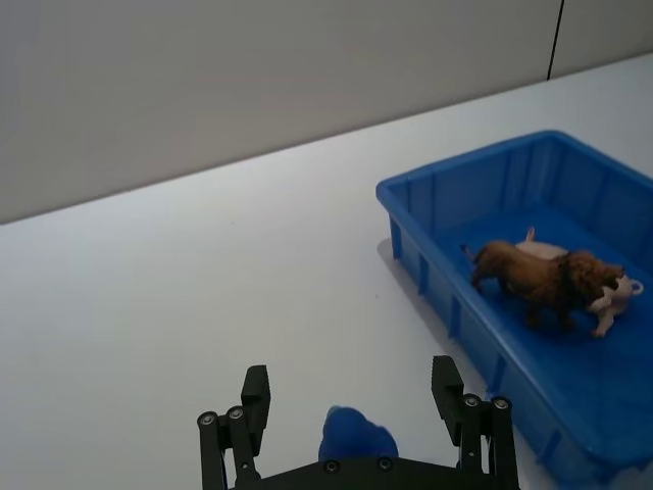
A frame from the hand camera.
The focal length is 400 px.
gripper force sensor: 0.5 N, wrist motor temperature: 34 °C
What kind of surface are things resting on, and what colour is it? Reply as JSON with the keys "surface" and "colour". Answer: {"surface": "smooth flat tabletop", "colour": "white"}
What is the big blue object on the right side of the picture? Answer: A blue plastic bin
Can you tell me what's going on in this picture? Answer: A black two-fingered gripper is over a white surface with a small blue object between its fingers, next to a blue plastic bin holding a brown lion figure and a pale pinkish animal figure.
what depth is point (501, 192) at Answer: 37.0 cm
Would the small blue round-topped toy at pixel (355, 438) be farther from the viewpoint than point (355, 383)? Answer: No
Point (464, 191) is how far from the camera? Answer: 35.4 cm
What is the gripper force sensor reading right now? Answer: 0.5 N
